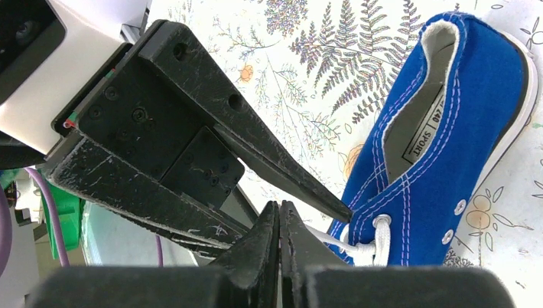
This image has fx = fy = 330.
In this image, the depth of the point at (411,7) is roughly 22.1 cm.
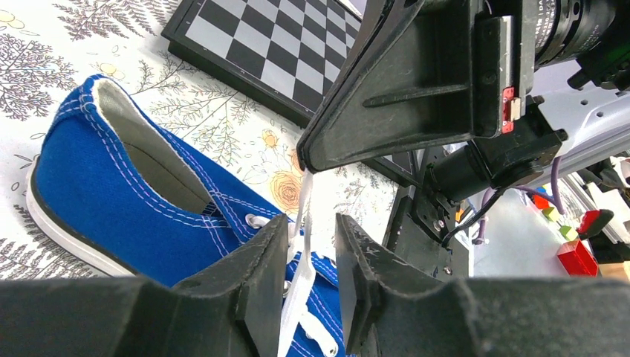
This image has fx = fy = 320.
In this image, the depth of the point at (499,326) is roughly 3.0 cm.
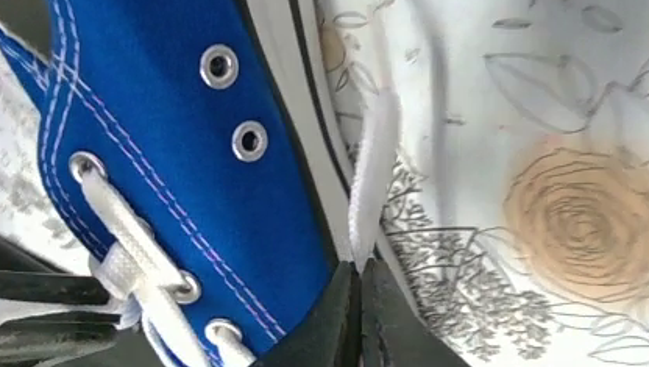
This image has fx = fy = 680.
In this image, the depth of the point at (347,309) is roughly 11.2 cm.
